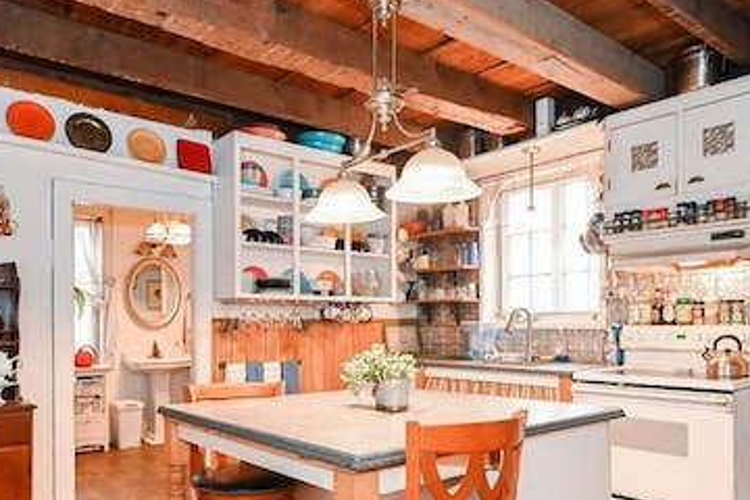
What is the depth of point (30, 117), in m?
3.41
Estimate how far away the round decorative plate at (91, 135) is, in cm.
361.1
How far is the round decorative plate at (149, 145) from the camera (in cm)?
383.8
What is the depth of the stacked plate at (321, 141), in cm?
436.5
